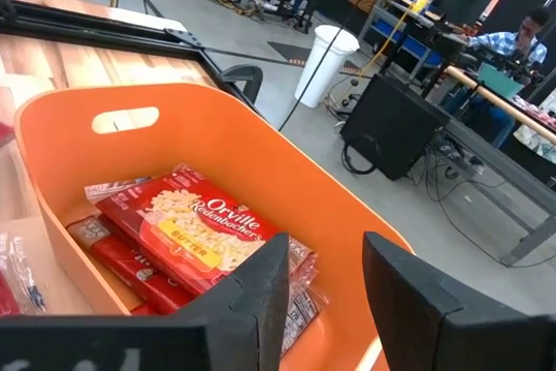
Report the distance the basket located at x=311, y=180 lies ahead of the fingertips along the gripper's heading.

about 18.9 cm

